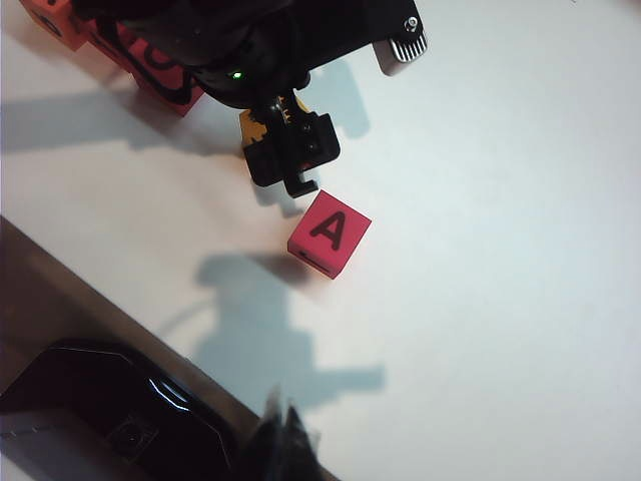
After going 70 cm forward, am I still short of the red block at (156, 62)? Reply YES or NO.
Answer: NO
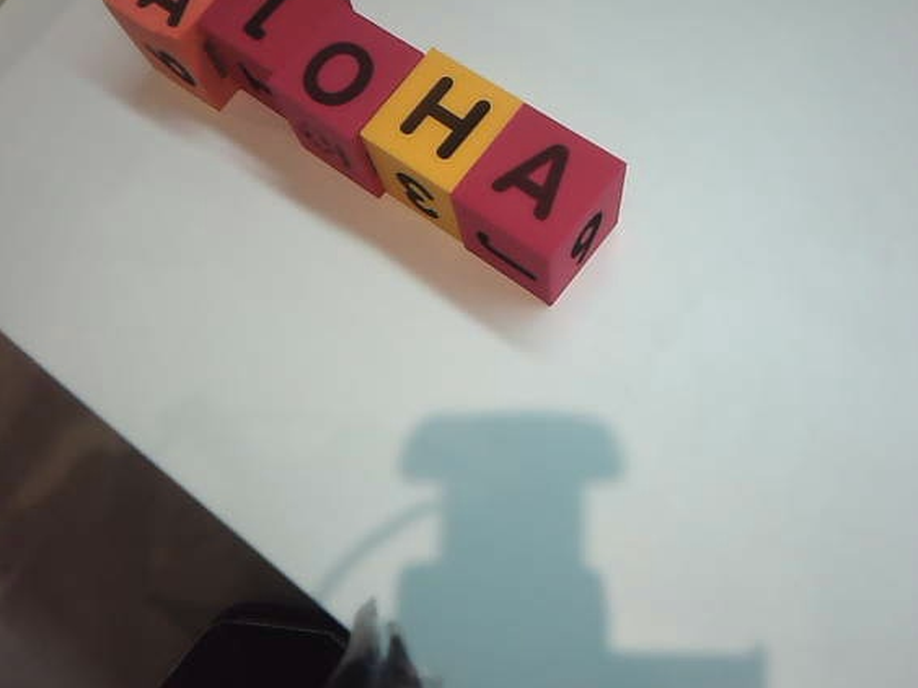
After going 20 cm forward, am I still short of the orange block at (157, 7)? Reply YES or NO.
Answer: YES
